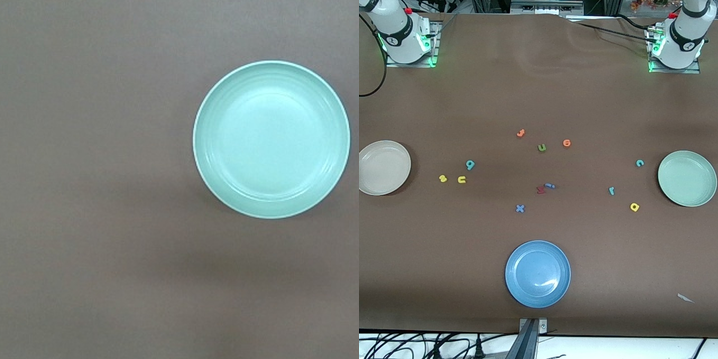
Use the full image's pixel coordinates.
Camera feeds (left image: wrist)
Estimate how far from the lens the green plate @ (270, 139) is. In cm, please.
The depth is 56.3 centimetres.
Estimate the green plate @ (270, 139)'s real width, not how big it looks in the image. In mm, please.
I'd put it at 198 millimetres.
